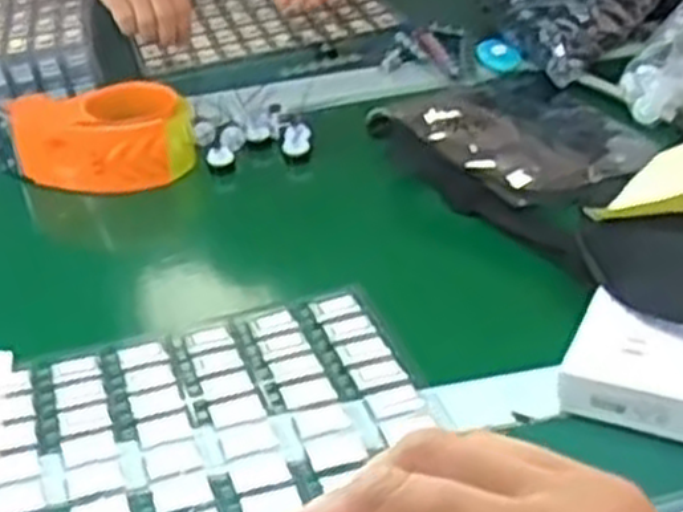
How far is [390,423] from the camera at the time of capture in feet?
1.89

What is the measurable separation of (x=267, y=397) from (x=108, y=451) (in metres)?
0.10

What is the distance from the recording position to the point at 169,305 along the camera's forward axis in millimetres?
823

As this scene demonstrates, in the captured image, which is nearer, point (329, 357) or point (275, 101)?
point (329, 357)

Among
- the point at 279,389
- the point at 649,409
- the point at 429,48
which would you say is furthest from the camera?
the point at 429,48

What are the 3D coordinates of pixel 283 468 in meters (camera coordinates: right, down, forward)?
(-0.031, 0.112, 0.553)

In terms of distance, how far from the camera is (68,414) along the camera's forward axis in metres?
0.60

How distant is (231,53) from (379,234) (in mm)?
317

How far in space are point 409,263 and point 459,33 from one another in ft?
1.03

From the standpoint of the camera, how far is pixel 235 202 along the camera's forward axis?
2.792ft

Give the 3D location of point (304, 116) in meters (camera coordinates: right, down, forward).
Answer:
(-0.032, -0.115, 0.864)

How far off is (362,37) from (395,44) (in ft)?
0.12

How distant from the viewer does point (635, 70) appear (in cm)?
85.8

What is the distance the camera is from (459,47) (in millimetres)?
980

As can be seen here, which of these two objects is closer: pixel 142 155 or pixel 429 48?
pixel 142 155

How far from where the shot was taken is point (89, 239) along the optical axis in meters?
0.85

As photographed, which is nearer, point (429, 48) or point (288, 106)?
point (288, 106)

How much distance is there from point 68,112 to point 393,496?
2.139 feet

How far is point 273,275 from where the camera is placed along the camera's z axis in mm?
827

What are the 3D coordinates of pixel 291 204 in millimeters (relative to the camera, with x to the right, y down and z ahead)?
(-42, -41, 842)

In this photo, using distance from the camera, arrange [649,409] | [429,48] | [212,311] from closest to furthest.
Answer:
[649,409]
[212,311]
[429,48]

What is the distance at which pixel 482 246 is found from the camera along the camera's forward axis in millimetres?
750

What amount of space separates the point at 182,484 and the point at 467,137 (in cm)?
40.2
